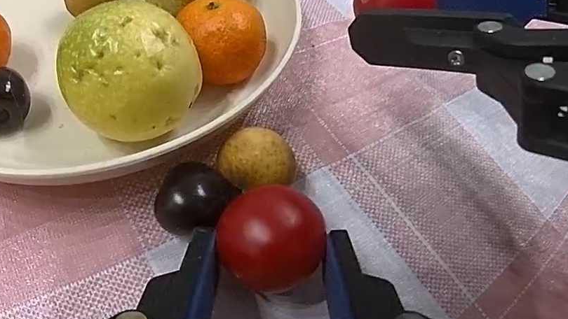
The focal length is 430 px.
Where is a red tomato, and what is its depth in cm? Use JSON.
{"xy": [272, 229], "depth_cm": 11.1}
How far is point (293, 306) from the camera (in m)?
0.128
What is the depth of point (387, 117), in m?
0.188
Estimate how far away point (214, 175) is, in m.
0.129
